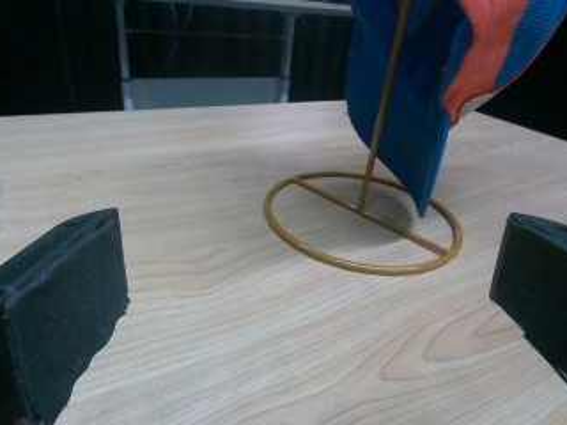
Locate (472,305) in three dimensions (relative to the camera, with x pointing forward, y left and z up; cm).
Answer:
(23.7, -11.5, -5.7)

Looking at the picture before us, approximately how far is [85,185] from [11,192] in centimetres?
5.5

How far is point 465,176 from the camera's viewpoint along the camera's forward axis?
0.425 m

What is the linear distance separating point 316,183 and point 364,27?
144 millimetres

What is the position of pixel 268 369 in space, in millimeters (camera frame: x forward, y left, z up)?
(183, 7, -75)

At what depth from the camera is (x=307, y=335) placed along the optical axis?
0.667ft

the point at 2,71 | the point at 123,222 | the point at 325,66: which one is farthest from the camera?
the point at 325,66

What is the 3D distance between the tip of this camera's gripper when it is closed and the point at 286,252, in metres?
0.155

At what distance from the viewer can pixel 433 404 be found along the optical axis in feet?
0.574

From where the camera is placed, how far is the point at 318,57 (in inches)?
94.46

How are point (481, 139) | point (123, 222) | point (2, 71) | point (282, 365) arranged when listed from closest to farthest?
point (282, 365), point (123, 222), point (481, 139), point (2, 71)

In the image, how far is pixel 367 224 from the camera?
31.1cm

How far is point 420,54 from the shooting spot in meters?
0.255

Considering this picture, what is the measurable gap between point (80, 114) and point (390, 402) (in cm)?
49.5

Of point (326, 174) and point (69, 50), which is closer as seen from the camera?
point (326, 174)

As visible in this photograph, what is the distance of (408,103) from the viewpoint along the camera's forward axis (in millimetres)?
272

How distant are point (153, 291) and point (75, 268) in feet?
0.525

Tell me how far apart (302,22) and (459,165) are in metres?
1.912

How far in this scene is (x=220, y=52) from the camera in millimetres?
1873

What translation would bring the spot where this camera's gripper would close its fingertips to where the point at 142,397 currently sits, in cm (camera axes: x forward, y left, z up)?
(5.0, 6.7, -7.3)

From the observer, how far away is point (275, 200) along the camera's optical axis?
331mm

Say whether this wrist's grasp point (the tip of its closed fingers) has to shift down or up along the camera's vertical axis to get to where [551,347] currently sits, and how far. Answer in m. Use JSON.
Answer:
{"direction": "down", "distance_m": 0.019}

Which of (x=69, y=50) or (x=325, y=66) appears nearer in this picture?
(x=69, y=50)

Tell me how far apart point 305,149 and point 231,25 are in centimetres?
162.3

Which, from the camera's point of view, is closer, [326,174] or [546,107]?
[326,174]

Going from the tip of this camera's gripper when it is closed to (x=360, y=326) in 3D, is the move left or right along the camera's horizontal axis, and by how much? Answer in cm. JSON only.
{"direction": "right", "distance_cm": 3.6}

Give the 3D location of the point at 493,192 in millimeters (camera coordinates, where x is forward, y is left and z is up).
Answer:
(394, -213, 21)
